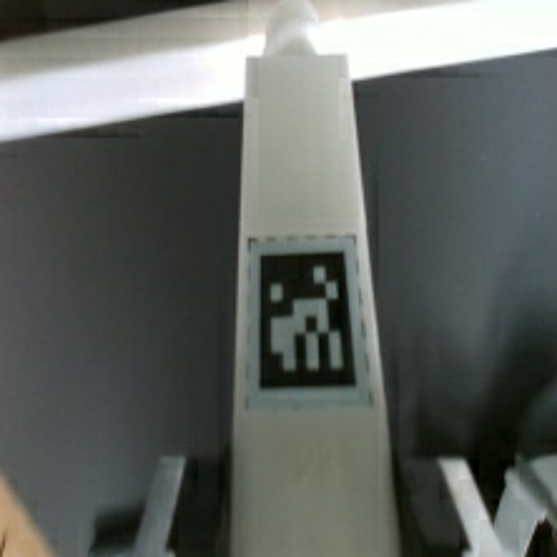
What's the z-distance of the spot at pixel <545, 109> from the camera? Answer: 269 mm.
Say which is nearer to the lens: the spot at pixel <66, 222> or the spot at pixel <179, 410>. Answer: The spot at pixel <66, 222>.
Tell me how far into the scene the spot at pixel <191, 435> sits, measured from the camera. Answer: 412 mm.
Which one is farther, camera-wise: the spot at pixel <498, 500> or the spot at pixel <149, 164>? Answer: The spot at pixel <498, 500>.
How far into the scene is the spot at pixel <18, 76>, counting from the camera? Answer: 215 mm.
